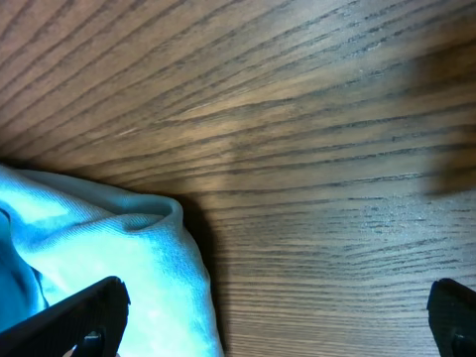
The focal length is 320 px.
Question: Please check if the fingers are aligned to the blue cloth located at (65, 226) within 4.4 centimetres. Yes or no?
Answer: no

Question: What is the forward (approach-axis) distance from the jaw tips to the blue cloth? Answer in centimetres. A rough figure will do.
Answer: 6 centimetres

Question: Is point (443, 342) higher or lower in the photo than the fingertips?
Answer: lower

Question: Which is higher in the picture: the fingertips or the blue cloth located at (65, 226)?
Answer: the blue cloth located at (65, 226)

